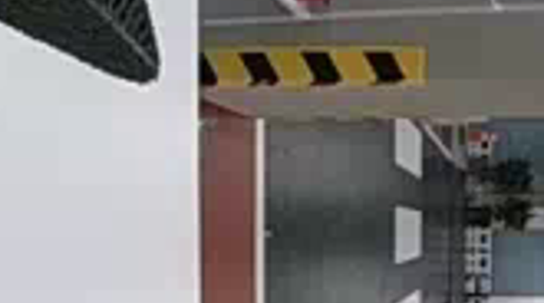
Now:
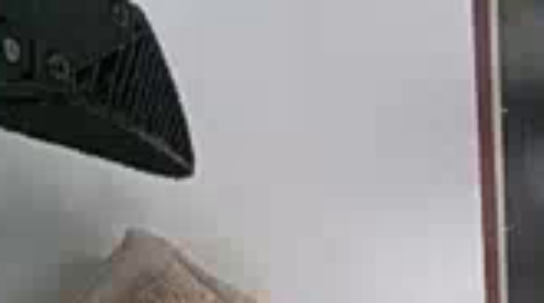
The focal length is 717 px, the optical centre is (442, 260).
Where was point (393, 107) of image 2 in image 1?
[110, 261]
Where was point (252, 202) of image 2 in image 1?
out of view
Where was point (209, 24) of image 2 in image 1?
out of view
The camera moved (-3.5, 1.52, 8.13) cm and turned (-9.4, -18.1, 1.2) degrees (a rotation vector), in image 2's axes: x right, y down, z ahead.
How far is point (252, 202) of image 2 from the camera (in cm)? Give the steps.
Same point in image 1: out of view, so can't triangulate
Depth by eye ≈ 34.0 cm
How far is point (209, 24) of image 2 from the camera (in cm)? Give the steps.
Same point in image 1: out of view, so can't triangulate
Depth by eye ≈ 31.5 cm
